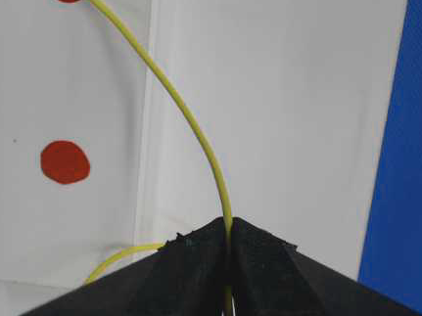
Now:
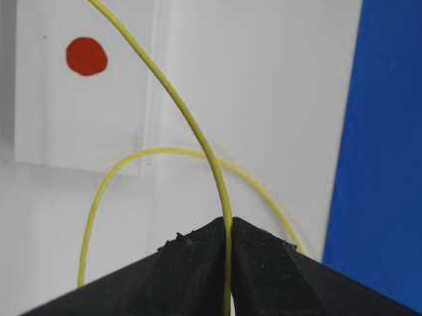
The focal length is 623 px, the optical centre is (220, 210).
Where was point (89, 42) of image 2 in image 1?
[68, 146]
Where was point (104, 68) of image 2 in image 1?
[86, 176]
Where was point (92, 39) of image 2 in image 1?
[71, 142]
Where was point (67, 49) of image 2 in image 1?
[42, 154]
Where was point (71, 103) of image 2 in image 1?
[48, 214]
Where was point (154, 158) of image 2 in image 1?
hidden
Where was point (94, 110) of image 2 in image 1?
[75, 221]
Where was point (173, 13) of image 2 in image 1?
[168, 101]
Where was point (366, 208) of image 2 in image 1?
hidden
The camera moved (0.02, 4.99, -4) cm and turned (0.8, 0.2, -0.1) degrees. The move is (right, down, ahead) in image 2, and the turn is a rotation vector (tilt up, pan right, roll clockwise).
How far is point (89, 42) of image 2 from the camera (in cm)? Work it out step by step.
Same point in image 1: (68, 146)
Lens distortion: small
Without the rotation = (68, 146) rotated by (-0.8, -0.2, 0.1) degrees = (66, 154)
Parallax in y = 154 - 42 = 112 px
Pixels from centre = 154 - 210 = -56 px
Depth = (focal length × move down - pixels from centre × move ahead) / parallax = (623 × 4.99 - (-56) × (-4)) / 112 = (3108.77 - 224) / 112 = 2884.77 / 112 = 25.8 cm
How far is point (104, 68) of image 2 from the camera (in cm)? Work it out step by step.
Same point in image 1: (86, 176)
Lens distortion: small
Without the rotation = (86, 176) rotated by (-0.8, -0.2, 0.1) degrees = (84, 184)
Parallax in y = 184 - 68 = 116 px
Pixels from centre = 184 - 210 = -26 px
Depth = (focal length × move down - pixels from centre × move ahead) / parallax = (623 × 4.99 - (-26) × (-4)) / 116 = (3108.77 - 104) / 116 = 3004.77 / 116 = 25.9 cm
